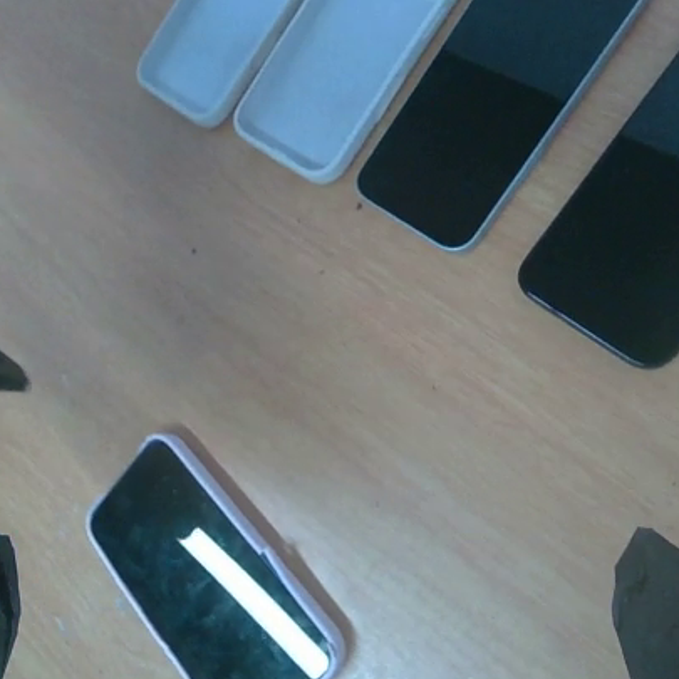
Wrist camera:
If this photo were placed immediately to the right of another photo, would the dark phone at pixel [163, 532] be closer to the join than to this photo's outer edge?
yes
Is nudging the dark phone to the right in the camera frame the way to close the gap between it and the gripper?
yes
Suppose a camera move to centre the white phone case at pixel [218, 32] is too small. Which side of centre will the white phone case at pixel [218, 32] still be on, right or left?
left
